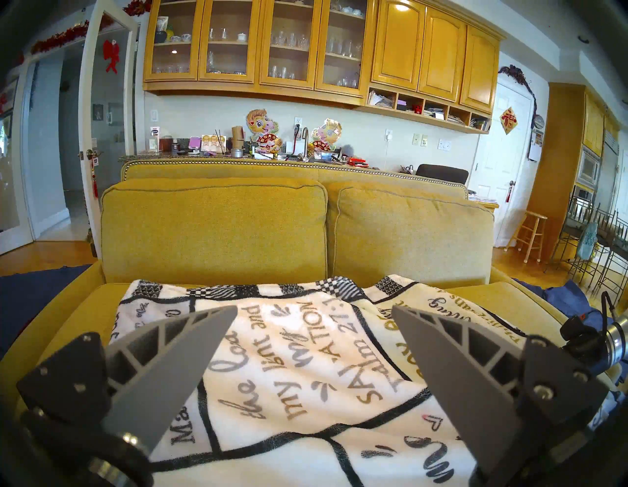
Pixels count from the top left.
Operator: I'd like the distance from the camera to the surface at (465, 52).
Robot: About 1.74 metres.
Operator: Give me the range from the camera to the surface at (278, 345).
Robot: About 0.35 metres.
Operator: Looking at this photo, what's the depth of the surface at (468, 81)?
Robot: About 1.86 metres.
